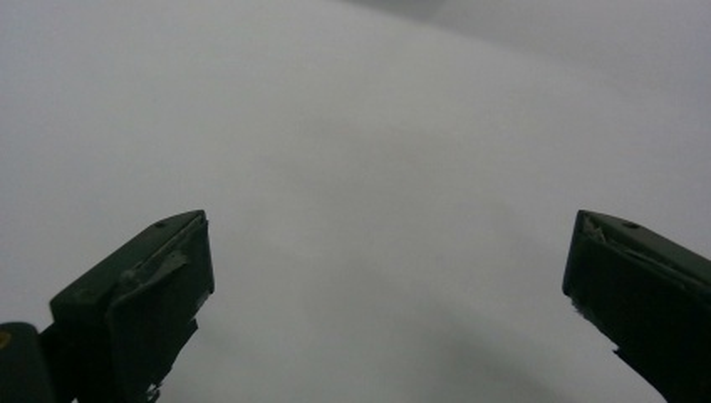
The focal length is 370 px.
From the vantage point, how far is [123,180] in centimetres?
16.8

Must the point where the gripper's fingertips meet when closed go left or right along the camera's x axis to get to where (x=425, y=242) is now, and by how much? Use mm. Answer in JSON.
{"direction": "right", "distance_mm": 20}

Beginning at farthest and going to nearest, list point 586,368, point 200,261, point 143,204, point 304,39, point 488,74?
point 304,39
point 488,74
point 143,204
point 586,368
point 200,261

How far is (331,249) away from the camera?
0.148 metres

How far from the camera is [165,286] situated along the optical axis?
6.8cm

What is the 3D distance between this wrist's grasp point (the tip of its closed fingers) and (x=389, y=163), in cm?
6.1

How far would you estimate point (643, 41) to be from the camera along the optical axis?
20.6 centimetres

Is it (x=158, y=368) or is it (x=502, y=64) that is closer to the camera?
(x=158, y=368)

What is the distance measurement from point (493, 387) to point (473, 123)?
117 mm

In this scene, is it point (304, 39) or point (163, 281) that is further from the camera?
point (304, 39)

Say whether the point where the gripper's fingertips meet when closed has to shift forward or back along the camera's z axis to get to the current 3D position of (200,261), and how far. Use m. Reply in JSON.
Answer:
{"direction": "back", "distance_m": 0.032}

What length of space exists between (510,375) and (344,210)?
0.281ft

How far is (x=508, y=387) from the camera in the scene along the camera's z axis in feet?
0.389

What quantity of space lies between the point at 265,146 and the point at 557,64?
0.163m

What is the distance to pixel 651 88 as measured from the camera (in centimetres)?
18.7

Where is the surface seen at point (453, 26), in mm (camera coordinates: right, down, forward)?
(60, -106, 219)

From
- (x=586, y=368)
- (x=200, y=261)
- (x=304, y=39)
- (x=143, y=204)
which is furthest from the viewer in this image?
(x=304, y=39)

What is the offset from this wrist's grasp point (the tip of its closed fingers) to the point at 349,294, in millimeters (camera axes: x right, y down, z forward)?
(-11, 29, 25)

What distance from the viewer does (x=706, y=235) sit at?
0.472 feet

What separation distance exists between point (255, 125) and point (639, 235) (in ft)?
0.525

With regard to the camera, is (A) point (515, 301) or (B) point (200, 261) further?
(A) point (515, 301)

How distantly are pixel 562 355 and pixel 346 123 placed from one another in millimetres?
132

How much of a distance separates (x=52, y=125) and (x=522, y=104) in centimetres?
24.2

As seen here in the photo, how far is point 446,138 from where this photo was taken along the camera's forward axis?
17.4cm

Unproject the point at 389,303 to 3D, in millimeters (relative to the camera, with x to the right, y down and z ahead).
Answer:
(13, 38, 136)

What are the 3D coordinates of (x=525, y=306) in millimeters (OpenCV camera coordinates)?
(62, 38, 132)

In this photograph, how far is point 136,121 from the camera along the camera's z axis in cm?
18.7
